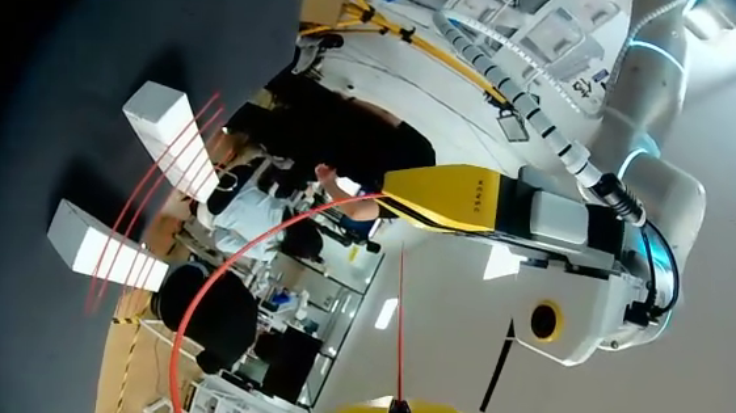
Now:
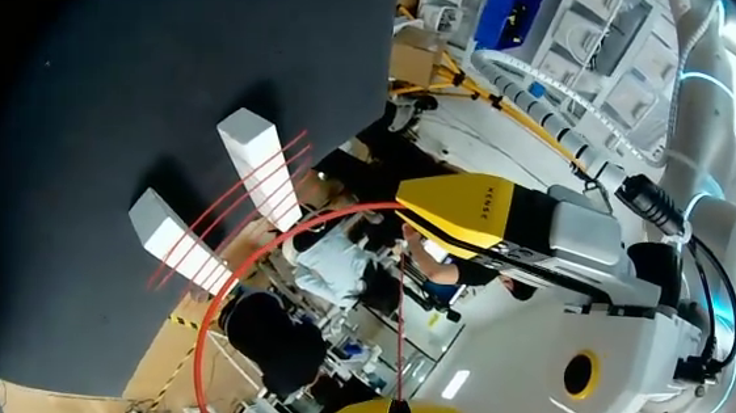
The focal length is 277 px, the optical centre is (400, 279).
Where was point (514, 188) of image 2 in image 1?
[500, 179]
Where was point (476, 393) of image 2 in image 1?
[409, 321]
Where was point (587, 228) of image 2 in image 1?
[560, 214]
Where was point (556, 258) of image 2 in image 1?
[535, 241]
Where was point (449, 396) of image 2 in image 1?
[383, 326]
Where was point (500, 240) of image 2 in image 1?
[489, 230]
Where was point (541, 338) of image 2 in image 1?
[463, 259]
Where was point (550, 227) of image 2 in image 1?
[530, 214]
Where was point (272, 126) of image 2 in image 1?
[183, 95]
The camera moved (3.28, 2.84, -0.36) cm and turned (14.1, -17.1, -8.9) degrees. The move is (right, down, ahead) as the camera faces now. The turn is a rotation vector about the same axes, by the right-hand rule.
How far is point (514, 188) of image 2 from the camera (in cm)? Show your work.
In image 1: (500, 179)
Lens distortion: too large to triangulate
Depth ≈ 10.0 cm
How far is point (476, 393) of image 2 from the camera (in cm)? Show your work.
In image 1: (409, 321)
Lens distortion: too large to triangulate
Depth ≈ 343.9 cm
